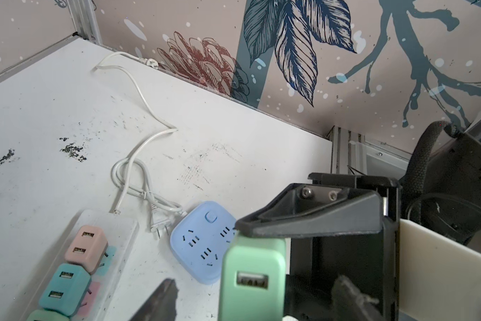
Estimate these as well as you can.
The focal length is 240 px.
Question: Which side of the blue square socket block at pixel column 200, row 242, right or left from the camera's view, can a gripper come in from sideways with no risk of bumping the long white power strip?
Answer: right

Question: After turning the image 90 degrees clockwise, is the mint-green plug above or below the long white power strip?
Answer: below

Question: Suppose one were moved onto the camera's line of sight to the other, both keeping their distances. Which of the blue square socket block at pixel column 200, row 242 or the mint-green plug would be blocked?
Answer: the blue square socket block

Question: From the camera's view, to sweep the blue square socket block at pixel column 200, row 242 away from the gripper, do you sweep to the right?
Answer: no

